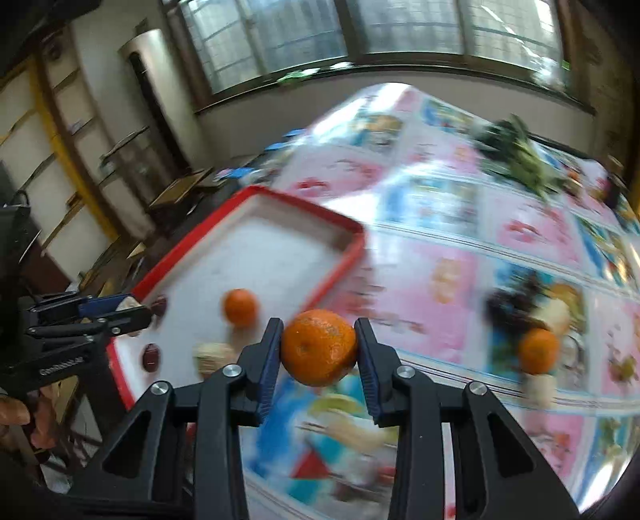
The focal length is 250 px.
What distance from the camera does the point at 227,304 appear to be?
8.14 inches

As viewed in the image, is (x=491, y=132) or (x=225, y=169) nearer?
(x=491, y=132)

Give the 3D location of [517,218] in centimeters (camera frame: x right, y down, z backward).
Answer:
(25.5, -5.7, -23.4)

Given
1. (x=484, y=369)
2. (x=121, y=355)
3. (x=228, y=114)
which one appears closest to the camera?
(x=484, y=369)

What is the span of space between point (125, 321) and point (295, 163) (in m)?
0.338

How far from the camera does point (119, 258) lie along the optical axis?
1282mm

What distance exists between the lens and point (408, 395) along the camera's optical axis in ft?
0.221

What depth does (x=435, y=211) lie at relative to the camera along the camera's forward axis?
0.275m

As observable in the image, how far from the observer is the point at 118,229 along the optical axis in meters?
1.456

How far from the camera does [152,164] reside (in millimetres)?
1355

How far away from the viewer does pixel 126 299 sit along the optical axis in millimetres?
171

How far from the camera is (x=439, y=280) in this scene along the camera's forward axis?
212 millimetres

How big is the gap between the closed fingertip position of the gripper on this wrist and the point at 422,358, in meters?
0.098

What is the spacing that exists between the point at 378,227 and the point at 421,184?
0.112 meters

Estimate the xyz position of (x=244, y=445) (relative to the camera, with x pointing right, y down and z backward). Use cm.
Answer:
(-5.8, 14.3, -14.9)

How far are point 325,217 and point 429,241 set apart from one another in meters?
0.119

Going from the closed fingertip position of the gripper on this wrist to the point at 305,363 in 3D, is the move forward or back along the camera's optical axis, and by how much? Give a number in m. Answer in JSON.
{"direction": "back", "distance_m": 0.033}

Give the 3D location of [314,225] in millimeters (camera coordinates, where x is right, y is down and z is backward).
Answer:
(-4, -46, -297)

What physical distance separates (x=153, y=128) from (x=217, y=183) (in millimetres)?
849

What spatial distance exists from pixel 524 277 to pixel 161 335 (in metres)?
0.399

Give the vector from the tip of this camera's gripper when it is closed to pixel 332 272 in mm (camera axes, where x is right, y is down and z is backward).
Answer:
(12, -29, -80)

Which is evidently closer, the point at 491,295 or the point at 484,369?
the point at 484,369

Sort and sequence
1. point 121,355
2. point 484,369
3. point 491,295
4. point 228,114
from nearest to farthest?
1. point 484,369
2. point 491,295
3. point 121,355
4. point 228,114

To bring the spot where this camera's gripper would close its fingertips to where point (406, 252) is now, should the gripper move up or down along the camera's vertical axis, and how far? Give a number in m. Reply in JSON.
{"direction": "up", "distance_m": 0.048}

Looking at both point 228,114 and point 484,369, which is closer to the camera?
point 484,369

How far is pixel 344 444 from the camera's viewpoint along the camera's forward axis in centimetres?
13.9

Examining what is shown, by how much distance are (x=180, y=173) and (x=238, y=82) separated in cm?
86.0
